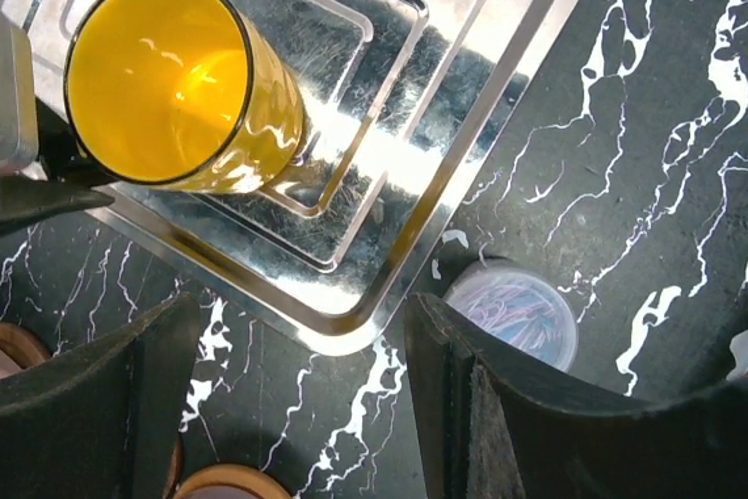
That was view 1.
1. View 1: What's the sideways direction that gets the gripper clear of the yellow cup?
right
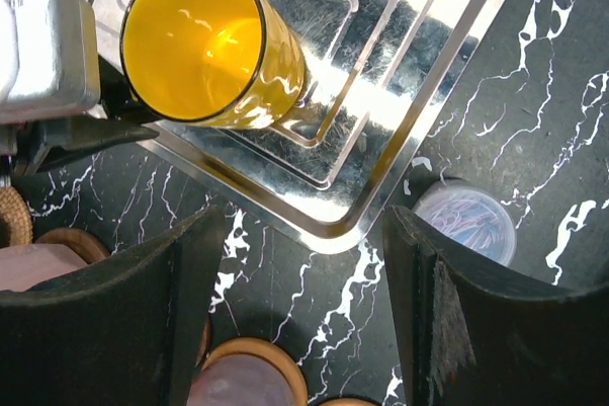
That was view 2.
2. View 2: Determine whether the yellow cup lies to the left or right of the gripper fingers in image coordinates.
left
